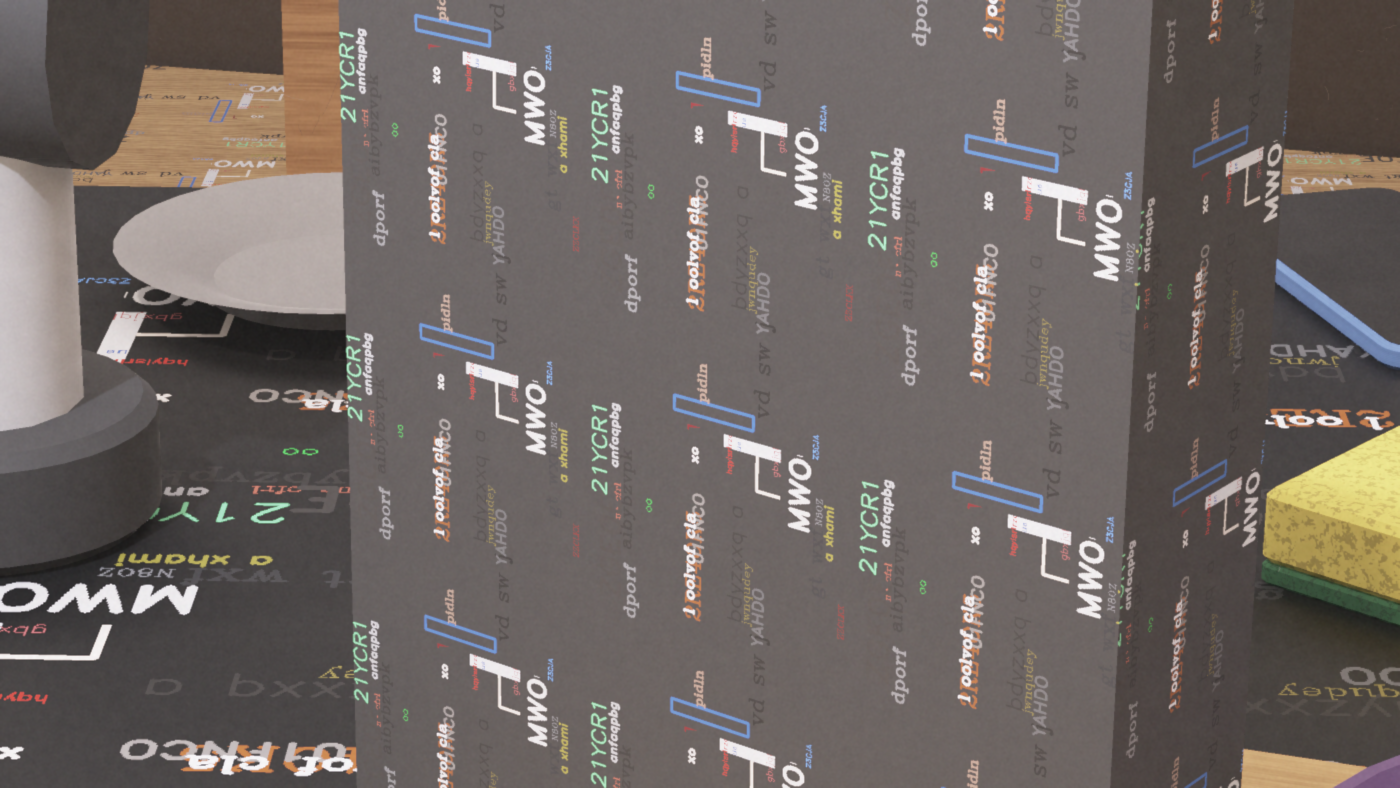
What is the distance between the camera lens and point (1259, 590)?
102.7cm

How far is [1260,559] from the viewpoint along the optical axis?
1.047 m

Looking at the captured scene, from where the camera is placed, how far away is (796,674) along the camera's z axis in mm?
757

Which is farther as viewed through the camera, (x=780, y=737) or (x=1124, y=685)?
(x=780, y=737)

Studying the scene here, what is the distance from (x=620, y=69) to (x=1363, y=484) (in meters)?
0.355

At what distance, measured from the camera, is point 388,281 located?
795 millimetres

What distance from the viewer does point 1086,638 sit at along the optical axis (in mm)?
711

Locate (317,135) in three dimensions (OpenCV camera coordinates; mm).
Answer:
(-326, -220, 3266)

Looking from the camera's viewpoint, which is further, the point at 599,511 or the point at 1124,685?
the point at 599,511

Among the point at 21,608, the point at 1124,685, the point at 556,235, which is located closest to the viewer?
the point at 1124,685

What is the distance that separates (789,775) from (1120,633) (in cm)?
9.0

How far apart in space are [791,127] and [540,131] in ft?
0.203

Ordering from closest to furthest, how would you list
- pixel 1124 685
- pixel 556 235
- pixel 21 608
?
1. pixel 1124 685
2. pixel 556 235
3. pixel 21 608

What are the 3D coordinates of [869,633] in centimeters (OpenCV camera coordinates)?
(3.3, 4.6, 74.3)

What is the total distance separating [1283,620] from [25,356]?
0.342m

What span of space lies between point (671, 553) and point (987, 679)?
0.076 metres

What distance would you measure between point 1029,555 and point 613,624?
107 millimetres

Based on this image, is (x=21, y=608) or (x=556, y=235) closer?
(x=556, y=235)

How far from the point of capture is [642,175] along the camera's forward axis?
74.5 centimetres

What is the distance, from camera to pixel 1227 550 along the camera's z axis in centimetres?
73.6

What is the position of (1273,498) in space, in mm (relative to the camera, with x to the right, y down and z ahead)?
(153, 28, 1022)

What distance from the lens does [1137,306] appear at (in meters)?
0.684

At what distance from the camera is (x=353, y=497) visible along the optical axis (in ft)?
2.689
